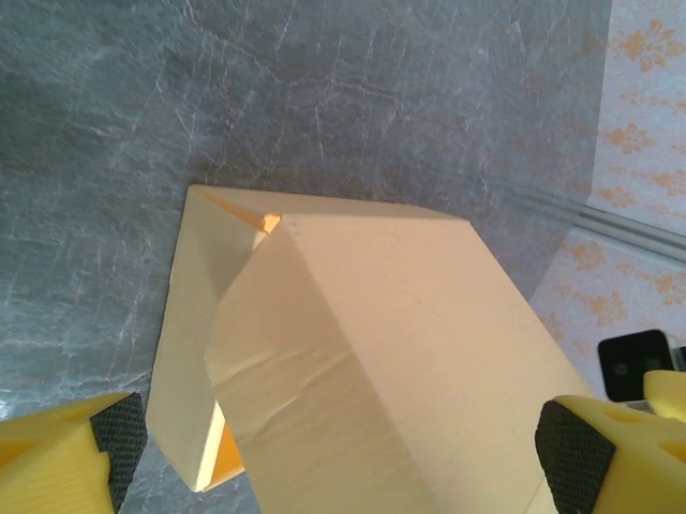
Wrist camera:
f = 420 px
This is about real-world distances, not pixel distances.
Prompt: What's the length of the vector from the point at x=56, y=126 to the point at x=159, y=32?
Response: About 3.8 centimetres

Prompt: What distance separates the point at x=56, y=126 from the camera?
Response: About 10.8 centimetres

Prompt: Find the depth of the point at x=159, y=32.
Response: About 11.7 centimetres

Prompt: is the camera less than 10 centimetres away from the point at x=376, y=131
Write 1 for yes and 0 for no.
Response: 0

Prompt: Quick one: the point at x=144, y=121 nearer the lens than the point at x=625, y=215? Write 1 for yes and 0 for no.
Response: 1

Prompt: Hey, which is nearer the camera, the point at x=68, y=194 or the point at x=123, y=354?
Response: The point at x=68, y=194

